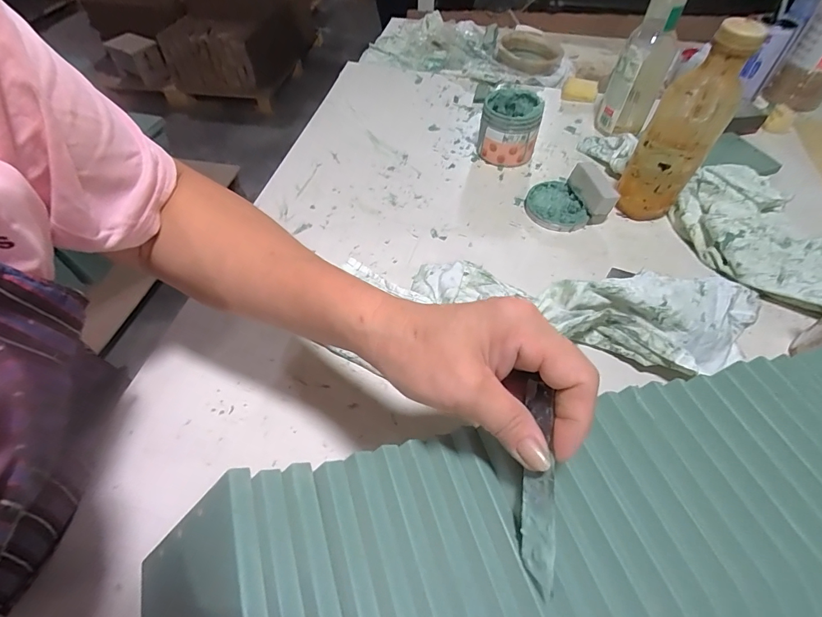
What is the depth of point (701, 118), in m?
0.437
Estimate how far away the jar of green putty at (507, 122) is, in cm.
59.2
